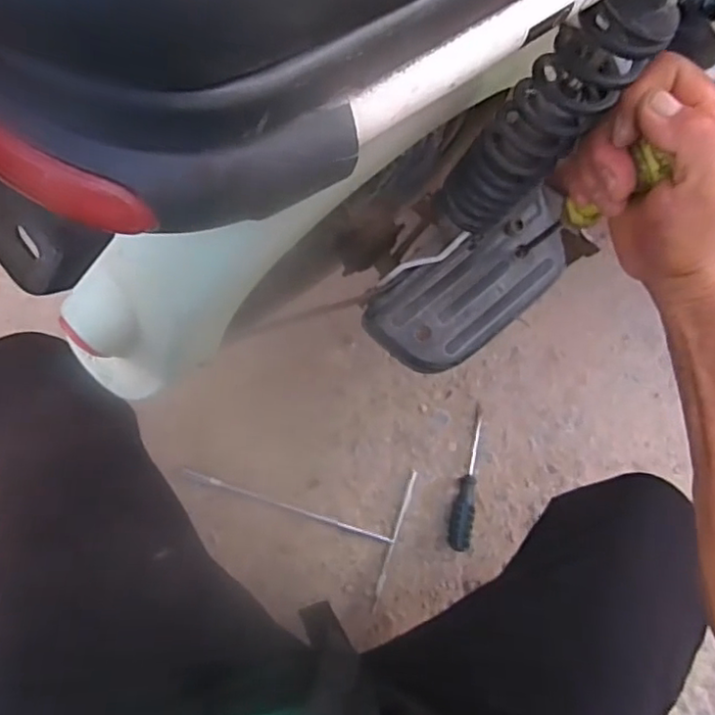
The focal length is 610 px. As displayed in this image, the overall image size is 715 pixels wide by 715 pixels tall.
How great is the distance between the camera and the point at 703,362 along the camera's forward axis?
340 mm

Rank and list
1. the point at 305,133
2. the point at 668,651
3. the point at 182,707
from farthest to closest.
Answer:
the point at 668,651 → the point at 182,707 → the point at 305,133

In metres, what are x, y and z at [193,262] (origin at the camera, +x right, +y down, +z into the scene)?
(-0.093, -0.053, 0.347)

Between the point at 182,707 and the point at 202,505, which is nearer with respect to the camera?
the point at 182,707

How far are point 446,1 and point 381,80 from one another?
2.2cm

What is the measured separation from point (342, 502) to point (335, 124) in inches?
27.98

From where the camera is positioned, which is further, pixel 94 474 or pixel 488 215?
pixel 94 474

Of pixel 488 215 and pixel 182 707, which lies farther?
pixel 182 707

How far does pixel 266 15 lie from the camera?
10.7 cm

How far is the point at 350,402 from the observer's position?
2.682ft

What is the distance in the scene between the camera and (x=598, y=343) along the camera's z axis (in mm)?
882

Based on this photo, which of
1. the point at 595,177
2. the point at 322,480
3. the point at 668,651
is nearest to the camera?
the point at 595,177

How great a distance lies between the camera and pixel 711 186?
295 mm

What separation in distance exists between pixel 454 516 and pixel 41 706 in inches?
19.77

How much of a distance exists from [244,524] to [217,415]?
14.7 centimetres

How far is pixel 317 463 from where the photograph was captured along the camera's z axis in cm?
80.4

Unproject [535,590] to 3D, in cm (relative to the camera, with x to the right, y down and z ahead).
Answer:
(15.7, 20.5, 54.1)

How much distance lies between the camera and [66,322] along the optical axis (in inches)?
14.57

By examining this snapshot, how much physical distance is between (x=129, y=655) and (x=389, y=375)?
0.48m

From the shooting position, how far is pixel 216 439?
32.14 inches

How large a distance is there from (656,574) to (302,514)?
421mm

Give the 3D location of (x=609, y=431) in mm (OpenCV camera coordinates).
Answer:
(352, 103, 856)

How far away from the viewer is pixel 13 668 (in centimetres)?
43.4
